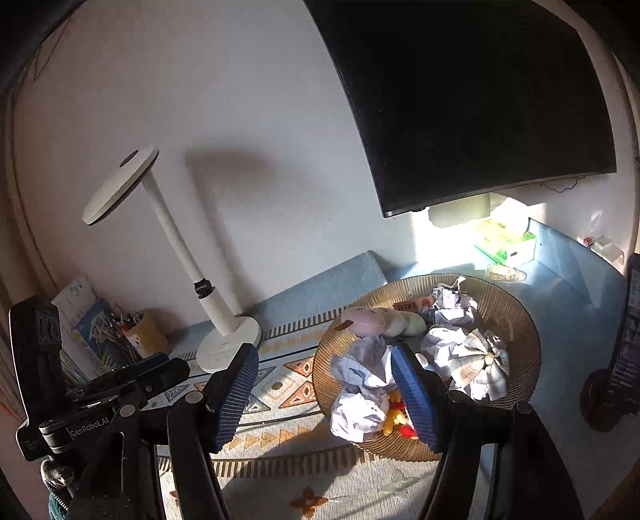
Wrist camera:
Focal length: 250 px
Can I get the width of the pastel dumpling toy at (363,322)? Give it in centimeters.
3.1 centimeters

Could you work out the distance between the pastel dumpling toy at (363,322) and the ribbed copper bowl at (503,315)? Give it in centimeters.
19.0 centimeters

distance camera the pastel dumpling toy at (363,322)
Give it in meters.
0.250 meters

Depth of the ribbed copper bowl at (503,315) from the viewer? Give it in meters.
0.253 meters

